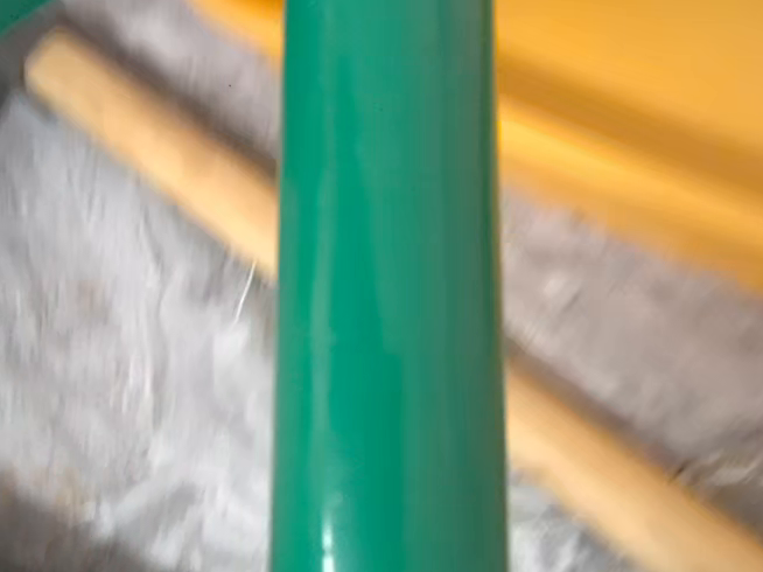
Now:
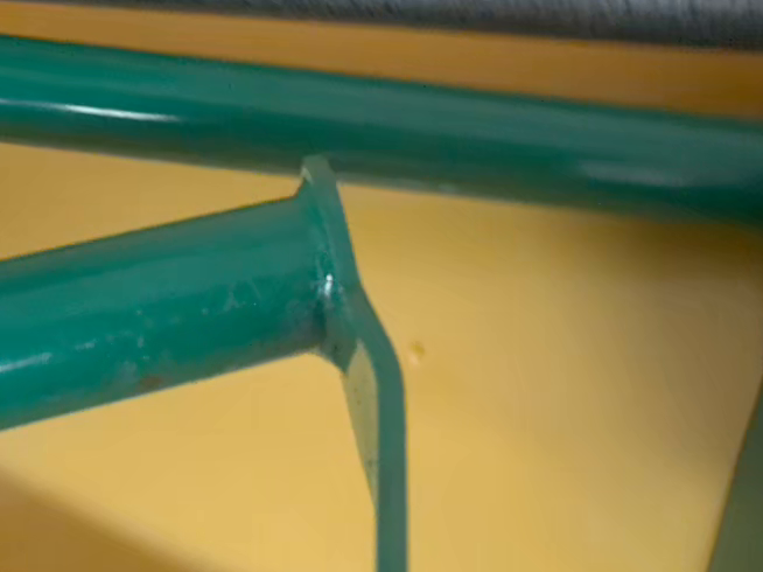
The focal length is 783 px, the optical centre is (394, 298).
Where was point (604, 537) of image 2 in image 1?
out of view
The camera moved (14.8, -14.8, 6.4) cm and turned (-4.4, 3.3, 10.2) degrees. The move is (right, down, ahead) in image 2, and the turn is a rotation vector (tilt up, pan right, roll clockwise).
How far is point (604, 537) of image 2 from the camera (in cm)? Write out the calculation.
In image 1: out of view, so can't triangulate
Estimated depth ≈ 17.1 cm
